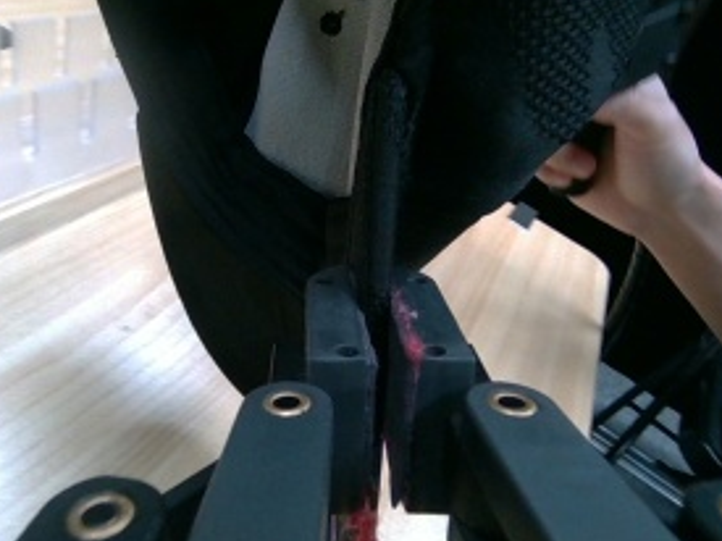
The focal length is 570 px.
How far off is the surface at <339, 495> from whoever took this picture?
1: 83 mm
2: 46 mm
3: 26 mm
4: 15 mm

1

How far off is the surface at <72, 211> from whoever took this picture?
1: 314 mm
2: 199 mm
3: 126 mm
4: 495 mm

1

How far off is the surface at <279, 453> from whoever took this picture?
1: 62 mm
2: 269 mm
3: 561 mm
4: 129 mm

1

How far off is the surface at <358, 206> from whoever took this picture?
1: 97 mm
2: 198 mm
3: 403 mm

1

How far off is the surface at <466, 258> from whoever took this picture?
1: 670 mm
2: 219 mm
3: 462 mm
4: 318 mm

3

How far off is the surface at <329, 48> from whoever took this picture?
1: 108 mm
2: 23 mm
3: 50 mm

1

